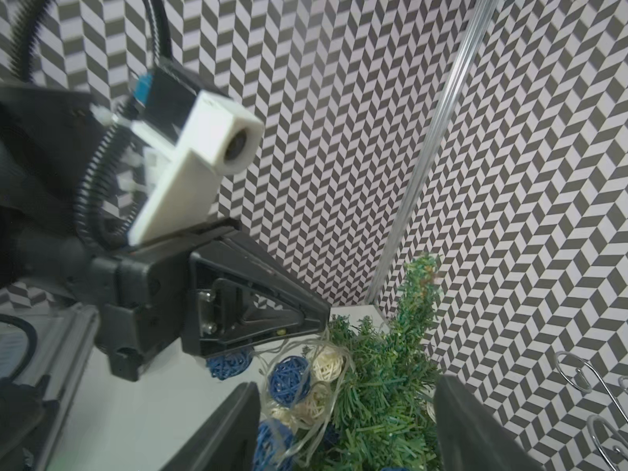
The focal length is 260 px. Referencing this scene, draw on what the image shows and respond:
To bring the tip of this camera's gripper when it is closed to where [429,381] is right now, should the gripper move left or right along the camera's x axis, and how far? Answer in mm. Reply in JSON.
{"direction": "right", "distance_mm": 99}

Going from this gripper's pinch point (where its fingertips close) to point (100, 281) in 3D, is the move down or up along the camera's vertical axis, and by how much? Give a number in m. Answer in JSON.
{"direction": "up", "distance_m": 0.032}

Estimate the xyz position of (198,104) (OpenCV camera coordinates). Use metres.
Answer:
(-0.055, -0.057, 0.126)

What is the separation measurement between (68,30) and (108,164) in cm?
48.6

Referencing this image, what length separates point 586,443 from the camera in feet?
1.34

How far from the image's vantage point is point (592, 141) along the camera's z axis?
1.391ft

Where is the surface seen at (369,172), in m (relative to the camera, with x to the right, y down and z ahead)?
(0.155, -0.161, 0.729)

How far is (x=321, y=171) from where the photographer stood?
678mm

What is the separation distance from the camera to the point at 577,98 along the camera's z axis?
0.45 metres

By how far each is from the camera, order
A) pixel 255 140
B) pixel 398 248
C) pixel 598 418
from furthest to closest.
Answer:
pixel 398 248 → pixel 598 418 → pixel 255 140

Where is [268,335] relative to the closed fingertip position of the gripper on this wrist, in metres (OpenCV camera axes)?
(-0.034, 0.004, 0.066)

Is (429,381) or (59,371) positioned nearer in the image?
(429,381)

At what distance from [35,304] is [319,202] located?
2.173 ft

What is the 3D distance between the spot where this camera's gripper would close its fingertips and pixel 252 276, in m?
0.07

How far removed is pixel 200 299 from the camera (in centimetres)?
15.2

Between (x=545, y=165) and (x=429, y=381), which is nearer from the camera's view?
(x=429, y=381)

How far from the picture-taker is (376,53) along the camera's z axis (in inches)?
23.28

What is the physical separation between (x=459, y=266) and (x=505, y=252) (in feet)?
0.38

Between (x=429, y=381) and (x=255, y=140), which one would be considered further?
(x=429, y=381)

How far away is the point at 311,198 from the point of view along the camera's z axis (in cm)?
70.4

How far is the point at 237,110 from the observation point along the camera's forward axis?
0.13 meters

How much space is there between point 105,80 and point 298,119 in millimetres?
352

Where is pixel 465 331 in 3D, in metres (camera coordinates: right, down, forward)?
(0.361, 0.214, 0.618)

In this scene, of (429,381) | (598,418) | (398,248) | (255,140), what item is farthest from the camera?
(398,248)

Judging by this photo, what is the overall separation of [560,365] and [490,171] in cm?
37.1

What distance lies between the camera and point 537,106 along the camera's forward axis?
50.3cm

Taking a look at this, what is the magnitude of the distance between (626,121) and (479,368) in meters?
0.49
